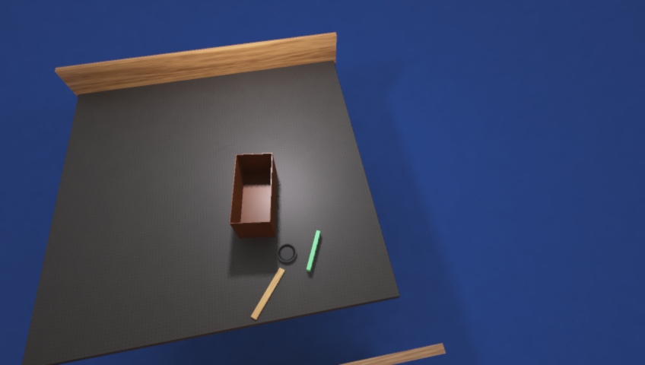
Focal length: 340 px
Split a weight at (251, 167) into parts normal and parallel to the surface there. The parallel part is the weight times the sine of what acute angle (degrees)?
90
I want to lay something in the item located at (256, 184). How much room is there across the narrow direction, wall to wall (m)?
0.111
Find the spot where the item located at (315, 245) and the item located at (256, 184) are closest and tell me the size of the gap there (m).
0.123
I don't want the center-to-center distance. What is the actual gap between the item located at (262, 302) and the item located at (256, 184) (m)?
0.101
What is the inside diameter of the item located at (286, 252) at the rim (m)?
0.052
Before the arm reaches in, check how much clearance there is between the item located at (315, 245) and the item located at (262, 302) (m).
0.065
